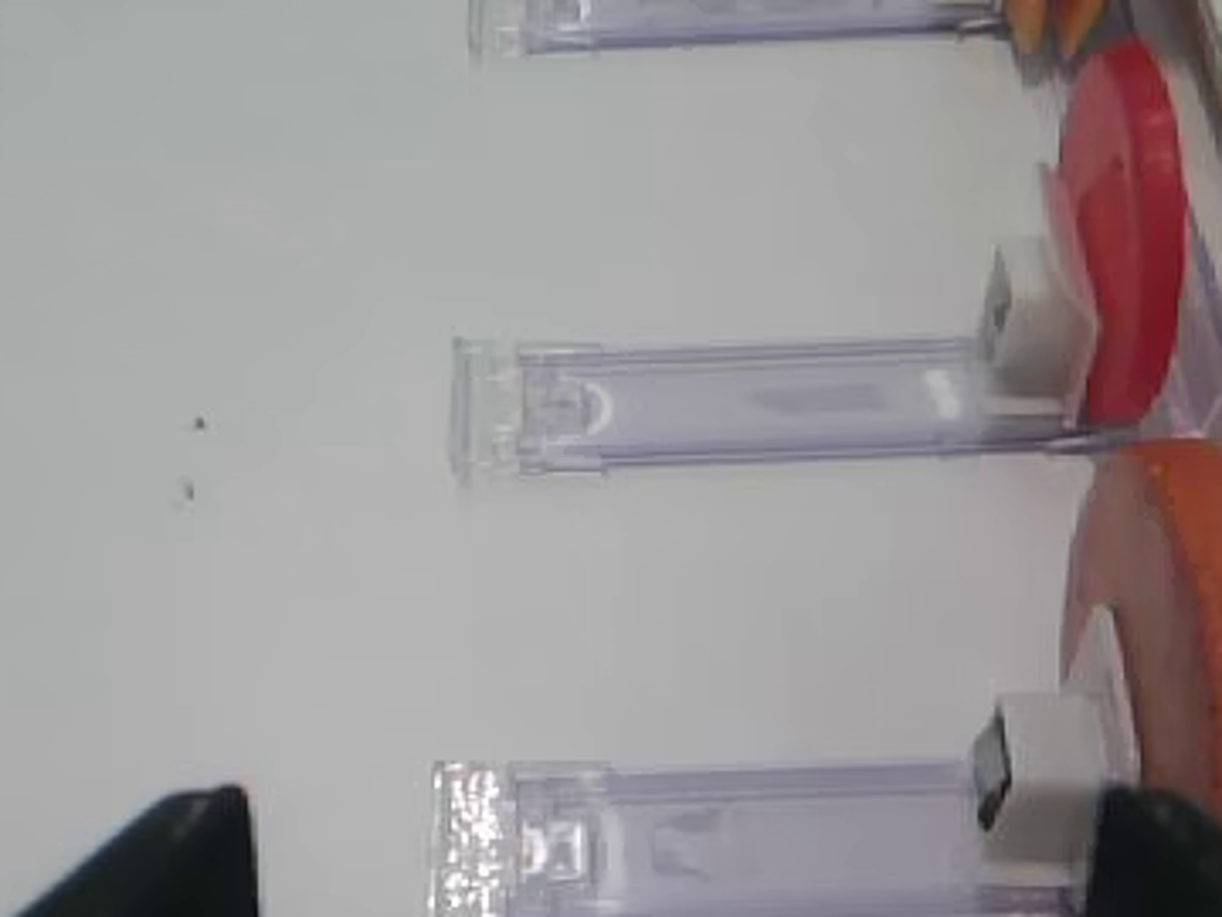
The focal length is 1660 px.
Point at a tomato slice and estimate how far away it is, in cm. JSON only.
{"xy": [1118, 168], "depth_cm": 34.8}
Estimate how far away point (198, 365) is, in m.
0.41
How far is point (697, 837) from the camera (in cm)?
33.5
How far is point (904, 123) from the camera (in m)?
0.46
